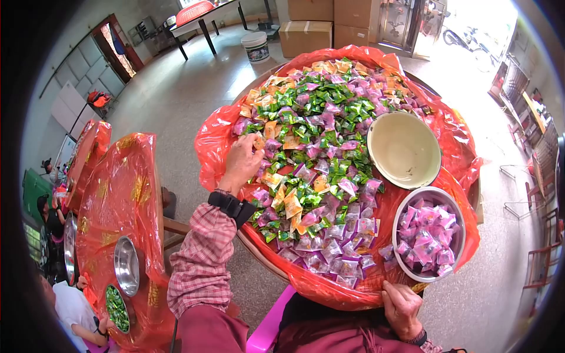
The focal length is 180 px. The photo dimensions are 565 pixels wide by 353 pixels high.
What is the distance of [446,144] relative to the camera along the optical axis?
1.430 ft

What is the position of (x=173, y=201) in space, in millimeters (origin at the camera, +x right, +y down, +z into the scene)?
(-890, 170, 1087)

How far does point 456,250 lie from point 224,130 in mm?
701

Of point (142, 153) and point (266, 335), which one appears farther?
point (142, 153)

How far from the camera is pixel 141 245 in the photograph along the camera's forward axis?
1.414ft

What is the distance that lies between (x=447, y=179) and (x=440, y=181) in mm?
23

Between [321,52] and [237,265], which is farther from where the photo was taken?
[237,265]

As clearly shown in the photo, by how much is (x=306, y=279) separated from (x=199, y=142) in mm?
417

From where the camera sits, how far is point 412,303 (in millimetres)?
226

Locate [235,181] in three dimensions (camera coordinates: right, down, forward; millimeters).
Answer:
(-110, 5, 315)

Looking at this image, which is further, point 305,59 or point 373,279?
point 305,59

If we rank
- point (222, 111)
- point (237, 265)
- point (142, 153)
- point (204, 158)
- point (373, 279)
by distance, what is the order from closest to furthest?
point (373, 279)
point (204, 158)
point (222, 111)
point (142, 153)
point (237, 265)

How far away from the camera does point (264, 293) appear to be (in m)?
0.872

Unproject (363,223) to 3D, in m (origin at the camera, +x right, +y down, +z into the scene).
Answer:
(0.147, 0.098, 0.363)

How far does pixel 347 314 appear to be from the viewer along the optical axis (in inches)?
13.26

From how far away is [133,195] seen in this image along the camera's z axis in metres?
0.518

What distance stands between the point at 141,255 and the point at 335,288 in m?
0.625

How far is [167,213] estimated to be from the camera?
1.040 metres

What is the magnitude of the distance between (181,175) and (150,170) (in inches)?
34.30

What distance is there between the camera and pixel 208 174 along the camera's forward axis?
16.37 inches

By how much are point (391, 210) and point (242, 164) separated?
1.154 ft

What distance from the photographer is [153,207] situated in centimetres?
43.8

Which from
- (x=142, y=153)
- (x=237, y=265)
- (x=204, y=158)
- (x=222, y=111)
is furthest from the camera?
(x=237, y=265)
